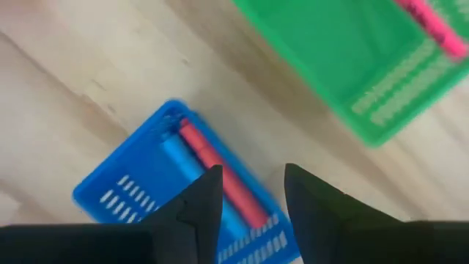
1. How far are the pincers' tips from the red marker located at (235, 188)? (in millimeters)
110 millimeters
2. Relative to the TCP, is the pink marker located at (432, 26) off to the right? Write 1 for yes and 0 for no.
1
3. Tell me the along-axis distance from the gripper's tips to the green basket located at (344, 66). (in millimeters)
111 millimeters
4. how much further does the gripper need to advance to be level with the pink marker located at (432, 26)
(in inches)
2.8 inches
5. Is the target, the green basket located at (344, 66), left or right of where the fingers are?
right
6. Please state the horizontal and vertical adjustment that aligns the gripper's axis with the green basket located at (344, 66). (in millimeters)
84 millimeters to the right and 39 millimeters up
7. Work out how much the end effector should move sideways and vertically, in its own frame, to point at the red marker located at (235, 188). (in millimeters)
7 millimeters to the left and 66 millimeters down
